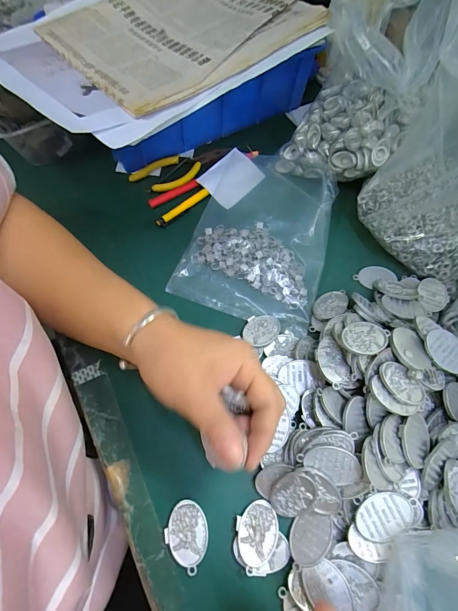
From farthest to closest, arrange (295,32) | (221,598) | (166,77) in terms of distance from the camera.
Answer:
(295,32), (166,77), (221,598)

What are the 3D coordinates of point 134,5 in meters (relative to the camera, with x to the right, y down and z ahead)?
(-0.113, -0.360, 0.386)

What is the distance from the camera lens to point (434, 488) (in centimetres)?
25.5

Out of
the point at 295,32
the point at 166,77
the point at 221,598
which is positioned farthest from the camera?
the point at 295,32

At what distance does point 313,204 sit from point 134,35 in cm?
28.2

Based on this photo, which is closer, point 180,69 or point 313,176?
point 180,69

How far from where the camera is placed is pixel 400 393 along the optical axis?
0.255 metres

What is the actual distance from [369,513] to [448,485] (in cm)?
6.8

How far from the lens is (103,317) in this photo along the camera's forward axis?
23.1cm

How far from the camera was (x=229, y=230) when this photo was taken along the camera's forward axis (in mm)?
361

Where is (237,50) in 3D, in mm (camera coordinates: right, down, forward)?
(9, -272, 342)

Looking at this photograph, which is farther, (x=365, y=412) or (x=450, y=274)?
(x=450, y=274)

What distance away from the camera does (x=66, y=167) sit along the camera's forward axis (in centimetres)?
40.2

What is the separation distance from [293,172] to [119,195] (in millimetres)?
215

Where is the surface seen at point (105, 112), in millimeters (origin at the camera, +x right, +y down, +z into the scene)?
(-116, -181, 301)

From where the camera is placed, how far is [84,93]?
1.041 feet

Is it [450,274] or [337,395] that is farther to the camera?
[450,274]

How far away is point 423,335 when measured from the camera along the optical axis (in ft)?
0.919

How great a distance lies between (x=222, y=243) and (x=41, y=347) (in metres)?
0.206

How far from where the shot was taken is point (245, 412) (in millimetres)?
223

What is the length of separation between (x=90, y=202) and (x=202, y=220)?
138mm

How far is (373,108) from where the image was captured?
13.26 inches

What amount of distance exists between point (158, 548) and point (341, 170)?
396 mm
